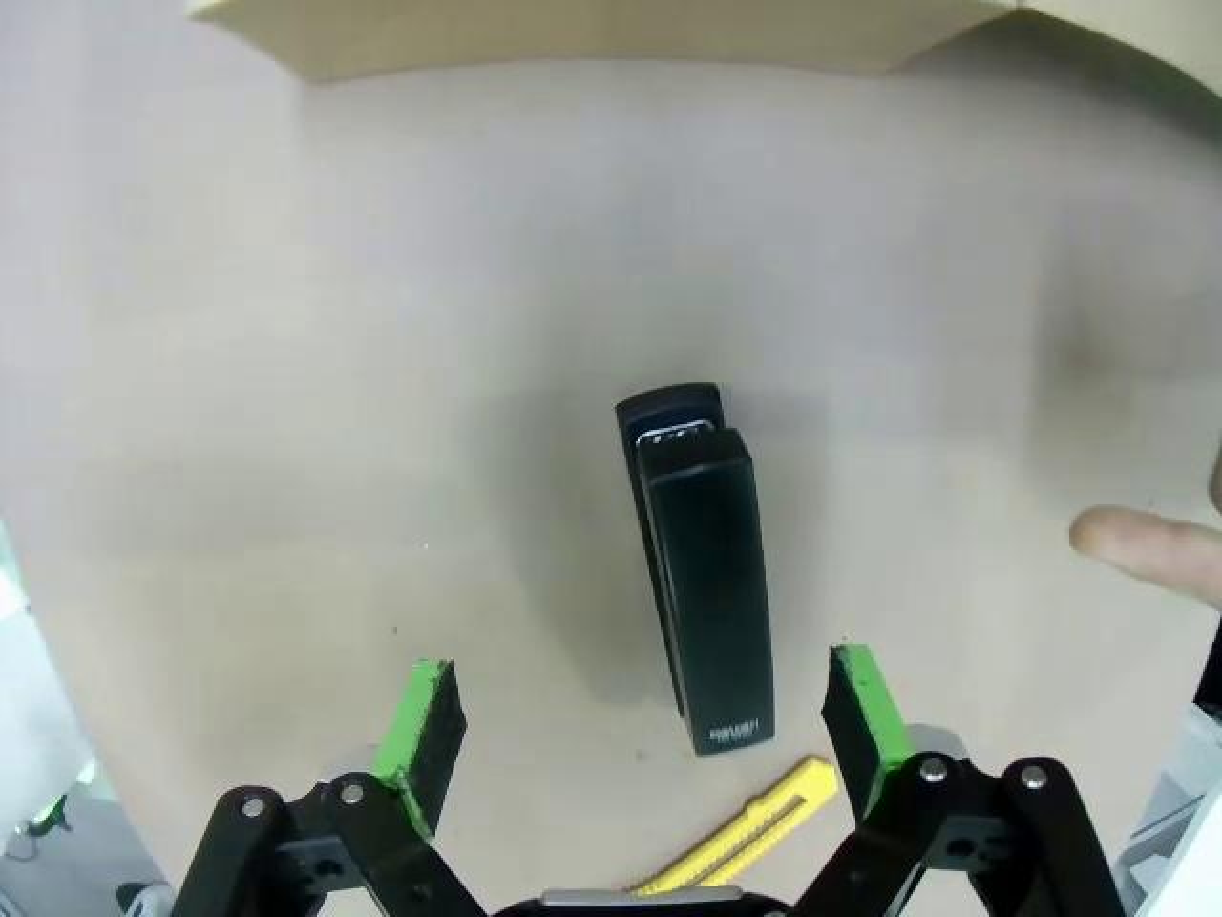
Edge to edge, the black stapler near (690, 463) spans 31 mm.
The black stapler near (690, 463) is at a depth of 174 mm.
